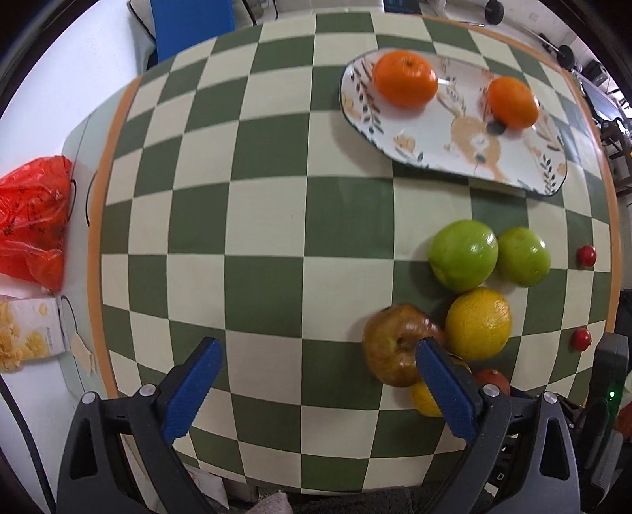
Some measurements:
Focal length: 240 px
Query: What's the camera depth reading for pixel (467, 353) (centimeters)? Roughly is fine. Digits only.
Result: 16
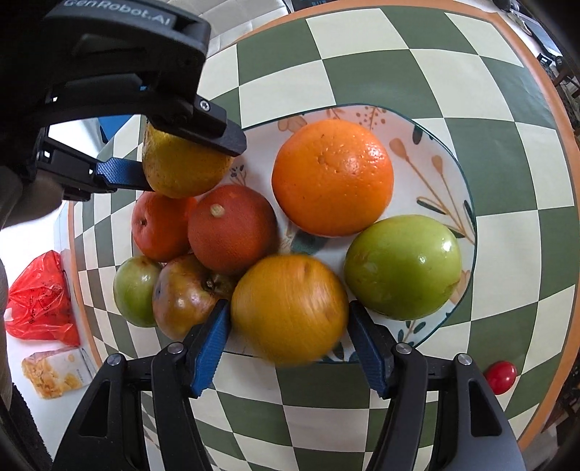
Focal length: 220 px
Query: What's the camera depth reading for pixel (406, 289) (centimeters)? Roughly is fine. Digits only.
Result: 8
